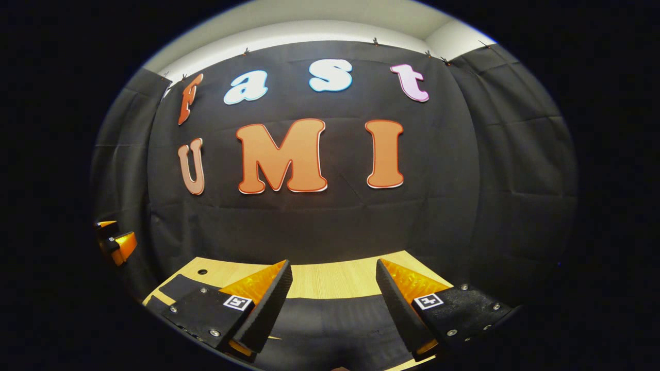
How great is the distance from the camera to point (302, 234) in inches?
24.67

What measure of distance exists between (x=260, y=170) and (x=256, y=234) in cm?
29.6

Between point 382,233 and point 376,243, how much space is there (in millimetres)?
61

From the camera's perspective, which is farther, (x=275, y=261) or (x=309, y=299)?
(x=275, y=261)

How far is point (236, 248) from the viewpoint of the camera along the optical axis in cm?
62.7

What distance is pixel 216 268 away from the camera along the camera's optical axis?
56.0cm

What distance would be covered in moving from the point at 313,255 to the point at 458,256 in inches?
29.33

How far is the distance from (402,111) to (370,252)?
0.718 m

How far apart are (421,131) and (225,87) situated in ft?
2.979

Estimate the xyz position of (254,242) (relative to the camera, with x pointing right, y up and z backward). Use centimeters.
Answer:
(-33.1, -25.5, -62.1)

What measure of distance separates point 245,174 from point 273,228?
264 mm

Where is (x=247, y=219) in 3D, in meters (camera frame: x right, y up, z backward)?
(-0.343, -0.133, -0.599)

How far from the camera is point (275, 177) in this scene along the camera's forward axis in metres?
0.572

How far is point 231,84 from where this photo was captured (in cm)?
48.0

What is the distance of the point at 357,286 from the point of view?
0.485m

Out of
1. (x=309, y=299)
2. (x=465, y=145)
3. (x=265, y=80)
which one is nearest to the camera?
(x=309, y=299)

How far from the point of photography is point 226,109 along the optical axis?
19.87 inches

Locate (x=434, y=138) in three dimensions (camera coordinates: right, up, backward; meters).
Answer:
(0.466, 0.266, -0.614)

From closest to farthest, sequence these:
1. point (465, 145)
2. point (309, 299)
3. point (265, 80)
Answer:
point (309, 299) < point (265, 80) < point (465, 145)

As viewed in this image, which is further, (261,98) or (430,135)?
(430,135)

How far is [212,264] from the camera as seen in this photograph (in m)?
0.593

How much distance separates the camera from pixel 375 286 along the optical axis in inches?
18.58
